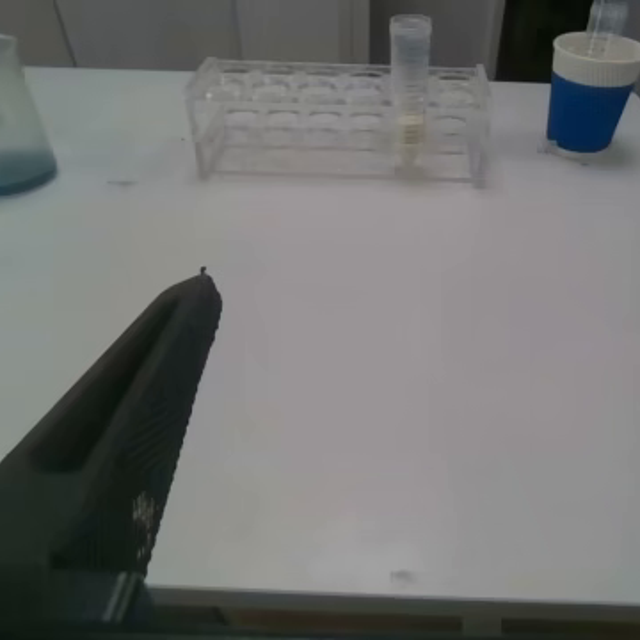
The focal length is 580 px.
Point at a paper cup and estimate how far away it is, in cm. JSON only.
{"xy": [594, 82], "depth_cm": 47.4}
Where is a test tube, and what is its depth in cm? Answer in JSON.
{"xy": [404, 54], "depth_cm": 43.6}
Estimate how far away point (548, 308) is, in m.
0.367
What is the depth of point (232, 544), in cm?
24.9
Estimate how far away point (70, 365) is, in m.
0.323
